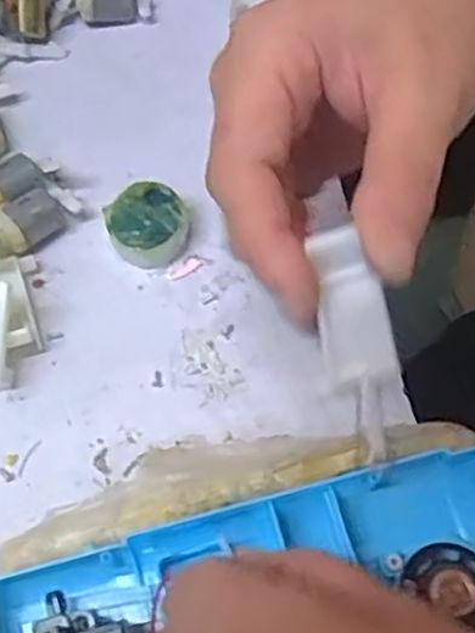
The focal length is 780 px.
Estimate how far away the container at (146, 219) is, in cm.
32.5
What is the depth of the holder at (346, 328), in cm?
20.1
